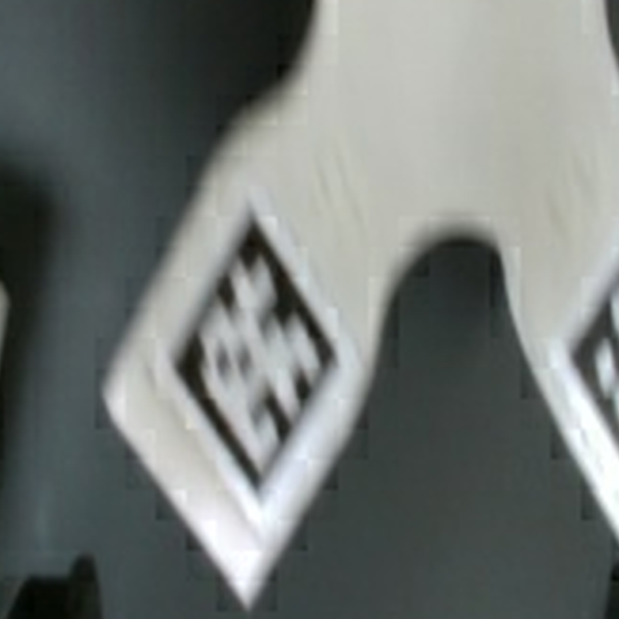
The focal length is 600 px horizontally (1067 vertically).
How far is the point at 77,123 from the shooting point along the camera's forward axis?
131mm

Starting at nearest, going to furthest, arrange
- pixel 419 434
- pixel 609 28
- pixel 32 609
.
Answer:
pixel 32 609 → pixel 609 28 → pixel 419 434

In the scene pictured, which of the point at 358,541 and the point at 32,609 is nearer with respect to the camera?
the point at 32,609

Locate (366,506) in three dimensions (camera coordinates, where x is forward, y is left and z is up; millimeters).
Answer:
(151, -14, -28)

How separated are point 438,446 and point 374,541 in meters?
0.02

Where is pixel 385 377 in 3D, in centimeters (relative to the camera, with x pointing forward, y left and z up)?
(14.4, -1.8, -0.9)

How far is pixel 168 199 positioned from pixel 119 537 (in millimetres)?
52

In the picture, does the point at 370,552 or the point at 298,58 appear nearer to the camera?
the point at 298,58

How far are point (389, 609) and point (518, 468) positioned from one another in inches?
1.53

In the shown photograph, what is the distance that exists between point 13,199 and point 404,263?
8.8cm

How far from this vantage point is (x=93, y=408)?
14.4cm

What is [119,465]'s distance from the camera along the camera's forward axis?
14.7 centimetres

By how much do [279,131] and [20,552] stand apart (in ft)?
0.29

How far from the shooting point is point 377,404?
0.14 meters

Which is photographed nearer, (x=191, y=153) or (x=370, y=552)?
(x=191, y=153)

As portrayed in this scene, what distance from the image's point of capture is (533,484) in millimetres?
149

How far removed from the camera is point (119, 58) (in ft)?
0.42

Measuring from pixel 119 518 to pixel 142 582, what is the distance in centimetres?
1.2

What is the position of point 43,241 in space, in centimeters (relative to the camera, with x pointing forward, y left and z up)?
(13.6, 6.0, 0.9)

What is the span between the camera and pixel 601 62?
124 millimetres

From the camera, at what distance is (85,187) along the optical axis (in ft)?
0.44

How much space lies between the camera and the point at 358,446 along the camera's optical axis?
0.15 meters

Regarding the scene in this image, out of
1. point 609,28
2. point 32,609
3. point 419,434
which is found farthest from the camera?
point 419,434
